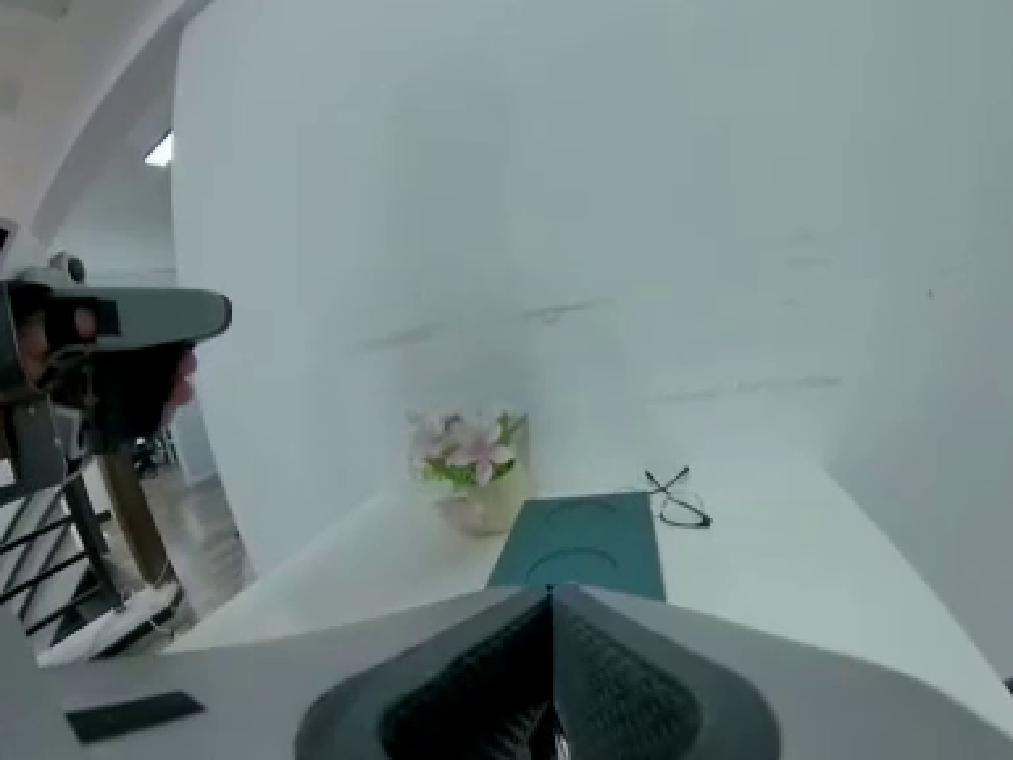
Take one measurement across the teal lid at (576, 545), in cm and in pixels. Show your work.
Real span ≈ 15.4 cm
Endpoints: (503, 545), (656, 545)
Span in the image = 656 - 503 = 153 px
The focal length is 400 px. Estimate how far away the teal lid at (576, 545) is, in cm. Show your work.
Depth = focal length · real span / span in the image = 400 · 15.4 / 153 = 40.3 cm
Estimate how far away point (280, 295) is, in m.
0.73
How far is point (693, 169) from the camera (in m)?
0.51
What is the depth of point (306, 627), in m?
0.39
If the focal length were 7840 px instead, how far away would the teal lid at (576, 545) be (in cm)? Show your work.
Depth = focal length · real span / span in the image = 7840 · 15.4 / 153 = 789.1 cm
